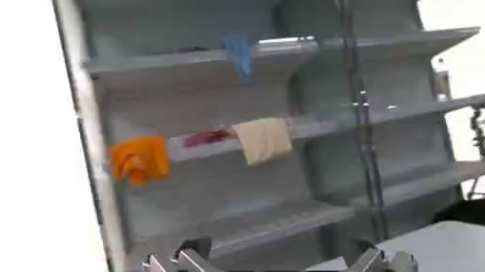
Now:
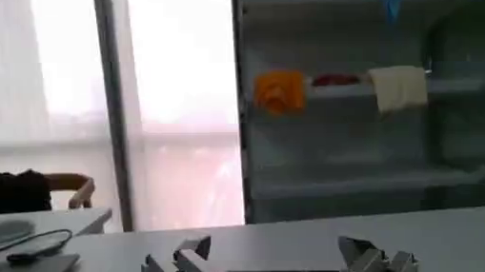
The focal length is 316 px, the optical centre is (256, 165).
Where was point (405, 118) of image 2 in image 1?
[284, 162]
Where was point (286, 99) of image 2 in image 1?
[147, 167]
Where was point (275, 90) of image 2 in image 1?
[134, 159]
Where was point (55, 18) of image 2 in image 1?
out of view
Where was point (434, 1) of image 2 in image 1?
[281, 56]
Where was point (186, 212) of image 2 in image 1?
out of view
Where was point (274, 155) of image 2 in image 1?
[158, 222]
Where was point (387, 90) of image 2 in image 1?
[252, 143]
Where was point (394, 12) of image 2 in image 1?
[244, 70]
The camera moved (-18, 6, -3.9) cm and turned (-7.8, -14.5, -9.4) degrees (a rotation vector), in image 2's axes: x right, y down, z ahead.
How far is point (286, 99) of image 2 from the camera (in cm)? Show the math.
Match in image 1: (147, 167)
Lens distortion: small
Corrected for the turn = (147, 167) rotated by (7.8, 14.5, 9.4) degrees = (235, 114)
Disparity in x = 235 - 286 = -51 px
Pixels from centre = 235 - 256 = -21 px
Depth = (focal length * move right - pixels from centre * move ahead) / disparity = (316 * (-18) - (-21) * (-3.9)) / (-51) = (-5688 - 81.9) / (-51) = -5769.9 / (-51) = 113.1 cm
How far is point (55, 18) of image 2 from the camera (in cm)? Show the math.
Match in image 1: out of view, so can't triangulate
Depth: about 164.5 cm
